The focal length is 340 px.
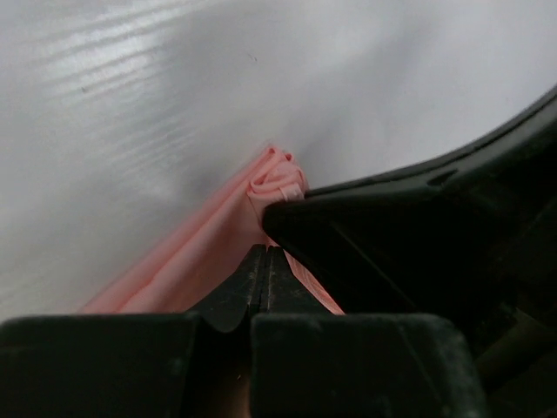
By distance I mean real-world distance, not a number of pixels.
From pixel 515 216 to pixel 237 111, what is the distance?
0.099 metres

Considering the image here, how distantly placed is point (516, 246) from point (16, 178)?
0.438ft

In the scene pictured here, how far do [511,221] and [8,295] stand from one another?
0.140 meters

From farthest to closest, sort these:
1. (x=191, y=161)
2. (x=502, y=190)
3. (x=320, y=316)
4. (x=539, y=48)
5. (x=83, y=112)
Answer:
(x=539, y=48) → (x=191, y=161) → (x=83, y=112) → (x=502, y=190) → (x=320, y=316)

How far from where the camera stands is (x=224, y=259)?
145 mm

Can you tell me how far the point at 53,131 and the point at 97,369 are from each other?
9.3 centimetres

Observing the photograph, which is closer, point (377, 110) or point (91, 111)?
point (91, 111)

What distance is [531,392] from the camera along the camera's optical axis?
7.8 cm

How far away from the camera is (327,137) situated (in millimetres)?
167

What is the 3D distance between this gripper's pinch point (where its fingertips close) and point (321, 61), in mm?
89

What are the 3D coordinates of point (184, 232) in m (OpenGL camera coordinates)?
(-0.037, -0.007, -0.131)

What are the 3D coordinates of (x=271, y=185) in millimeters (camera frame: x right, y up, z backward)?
(-4, 12, -144)

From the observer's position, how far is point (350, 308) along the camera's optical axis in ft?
0.411

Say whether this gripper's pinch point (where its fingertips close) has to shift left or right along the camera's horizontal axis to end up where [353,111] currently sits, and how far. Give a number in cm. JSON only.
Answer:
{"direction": "right", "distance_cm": 4.3}

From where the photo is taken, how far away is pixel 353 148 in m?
0.180

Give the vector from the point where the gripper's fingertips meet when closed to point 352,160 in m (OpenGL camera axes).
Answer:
(0.044, 0.045, -0.033)

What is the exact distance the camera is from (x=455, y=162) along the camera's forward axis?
0.337ft

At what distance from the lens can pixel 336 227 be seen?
0.121 m

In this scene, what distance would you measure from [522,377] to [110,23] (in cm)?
14.6

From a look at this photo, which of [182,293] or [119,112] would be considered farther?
[182,293]

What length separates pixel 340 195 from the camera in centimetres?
12.3

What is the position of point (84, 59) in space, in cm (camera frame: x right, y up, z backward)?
(-5.8, 4.5, -9.9)

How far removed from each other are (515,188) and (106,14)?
0.121m

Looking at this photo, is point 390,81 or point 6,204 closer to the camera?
point 6,204

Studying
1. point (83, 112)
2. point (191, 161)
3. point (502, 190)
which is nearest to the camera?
point (502, 190)

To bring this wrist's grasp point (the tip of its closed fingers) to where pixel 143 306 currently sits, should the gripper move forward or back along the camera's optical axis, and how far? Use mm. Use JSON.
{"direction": "back", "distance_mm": 25}

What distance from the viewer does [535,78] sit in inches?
12.28
